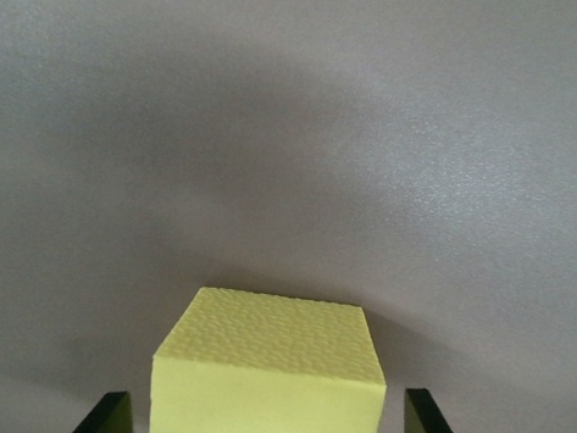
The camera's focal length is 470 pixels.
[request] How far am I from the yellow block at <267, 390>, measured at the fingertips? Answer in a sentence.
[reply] From the fingertips, the distance to the yellow block at <267, 390> comes to 5.2 cm.
